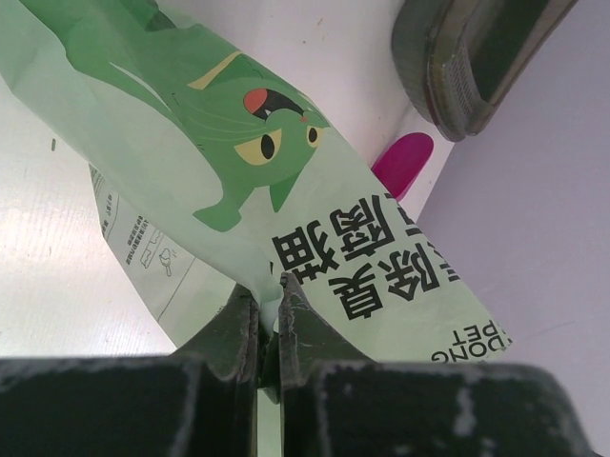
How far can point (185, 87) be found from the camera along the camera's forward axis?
20.7 centimetres

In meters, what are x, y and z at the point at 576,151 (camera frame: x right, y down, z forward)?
(0.476, -0.135, 0.751)

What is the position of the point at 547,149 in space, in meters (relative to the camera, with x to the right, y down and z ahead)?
(0.441, -0.143, 0.776)

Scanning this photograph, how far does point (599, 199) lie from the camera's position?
731 mm

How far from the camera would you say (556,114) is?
30.32 inches

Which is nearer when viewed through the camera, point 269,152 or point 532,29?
point 269,152

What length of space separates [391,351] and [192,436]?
0.599 feet

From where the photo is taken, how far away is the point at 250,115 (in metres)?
0.212

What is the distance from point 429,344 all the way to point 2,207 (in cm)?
27.1

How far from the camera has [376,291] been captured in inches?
8.17

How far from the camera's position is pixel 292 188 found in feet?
0.692

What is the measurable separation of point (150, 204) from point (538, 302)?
0.812 meters

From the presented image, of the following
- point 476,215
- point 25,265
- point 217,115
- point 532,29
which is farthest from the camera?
point 476,215

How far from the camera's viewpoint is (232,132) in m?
0.207

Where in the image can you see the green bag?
(232, 143)

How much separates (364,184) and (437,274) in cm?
5.7

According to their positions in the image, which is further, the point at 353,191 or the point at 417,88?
the point at 417,88

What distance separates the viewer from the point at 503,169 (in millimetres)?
813
